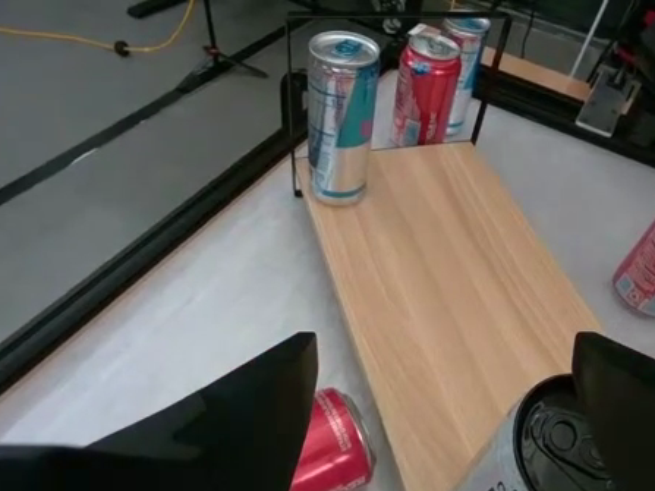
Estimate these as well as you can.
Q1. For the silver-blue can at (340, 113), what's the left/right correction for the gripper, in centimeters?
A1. left: 5.4 cm

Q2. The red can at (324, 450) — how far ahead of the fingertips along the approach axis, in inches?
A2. 4.9 in

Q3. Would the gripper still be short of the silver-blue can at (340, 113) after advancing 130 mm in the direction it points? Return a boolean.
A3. true

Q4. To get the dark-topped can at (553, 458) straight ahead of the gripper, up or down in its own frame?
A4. down

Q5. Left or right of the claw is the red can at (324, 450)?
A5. left

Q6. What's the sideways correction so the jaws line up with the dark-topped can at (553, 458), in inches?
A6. right: 1.5 in

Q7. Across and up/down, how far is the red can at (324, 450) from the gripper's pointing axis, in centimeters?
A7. left: 5.3 cm, down: 13.6 cm

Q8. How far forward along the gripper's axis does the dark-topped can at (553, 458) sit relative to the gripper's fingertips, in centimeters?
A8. 2.1 cm

